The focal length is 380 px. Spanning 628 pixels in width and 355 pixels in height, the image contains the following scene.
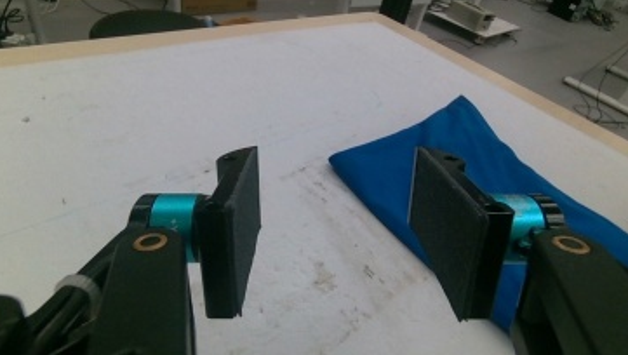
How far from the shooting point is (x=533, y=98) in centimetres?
52.5

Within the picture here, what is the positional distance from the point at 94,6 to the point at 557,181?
2.378m

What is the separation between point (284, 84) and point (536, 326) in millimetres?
365

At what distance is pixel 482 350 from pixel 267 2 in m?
2.705

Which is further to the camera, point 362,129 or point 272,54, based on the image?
point 272,54

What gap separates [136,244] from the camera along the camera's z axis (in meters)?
0.067

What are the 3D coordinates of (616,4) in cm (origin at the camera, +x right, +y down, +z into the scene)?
(306.2, -175.4, 387.4)

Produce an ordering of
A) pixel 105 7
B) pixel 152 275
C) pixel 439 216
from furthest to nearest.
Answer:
pixel 105 7
pixel 439 216
pixel 152 275

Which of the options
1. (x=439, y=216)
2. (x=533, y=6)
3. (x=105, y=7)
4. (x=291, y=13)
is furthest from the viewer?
(x=533, y=6)

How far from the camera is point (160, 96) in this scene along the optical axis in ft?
1.133

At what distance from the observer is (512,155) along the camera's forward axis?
1.168ft

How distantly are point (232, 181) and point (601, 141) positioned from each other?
1.754 ft

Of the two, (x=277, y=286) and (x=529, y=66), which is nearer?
(x=277, y=286)

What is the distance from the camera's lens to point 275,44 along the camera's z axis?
48.3cm

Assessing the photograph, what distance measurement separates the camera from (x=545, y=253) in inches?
2.70

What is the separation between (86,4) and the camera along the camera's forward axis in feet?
6.608

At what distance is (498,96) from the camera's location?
1.620ft

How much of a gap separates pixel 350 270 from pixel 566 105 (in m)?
2.457

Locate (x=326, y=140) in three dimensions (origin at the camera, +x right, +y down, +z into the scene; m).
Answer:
(0.011, -0.034, 0.345)

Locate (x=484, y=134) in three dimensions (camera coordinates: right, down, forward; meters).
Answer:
(0.161, -0.040, 0.361)

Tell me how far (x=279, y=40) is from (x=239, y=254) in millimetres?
454

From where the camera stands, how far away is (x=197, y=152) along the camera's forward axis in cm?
29.8

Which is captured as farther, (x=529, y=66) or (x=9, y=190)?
(x=529, y=66)
